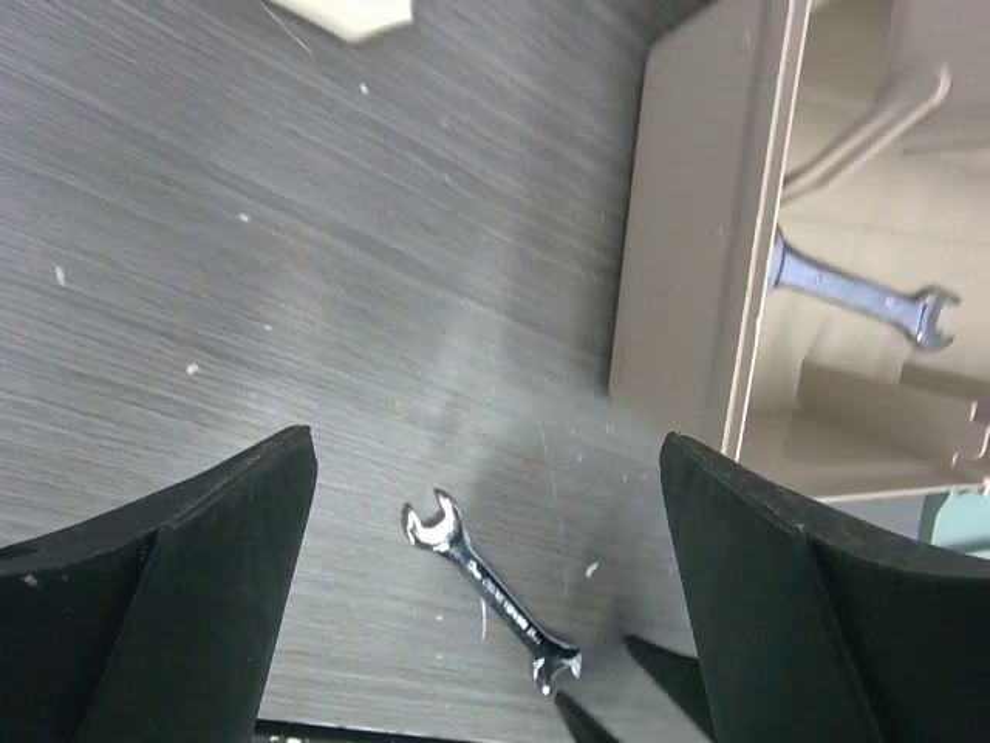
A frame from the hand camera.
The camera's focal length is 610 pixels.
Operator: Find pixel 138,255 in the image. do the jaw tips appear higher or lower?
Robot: The jaw tips are lower in the image.
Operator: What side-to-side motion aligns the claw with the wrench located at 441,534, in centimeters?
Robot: 2.5 centimeters to the left or so.
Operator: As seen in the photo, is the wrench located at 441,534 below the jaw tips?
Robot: Yes.
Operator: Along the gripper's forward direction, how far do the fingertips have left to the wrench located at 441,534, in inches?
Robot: It's 2.0 inches.
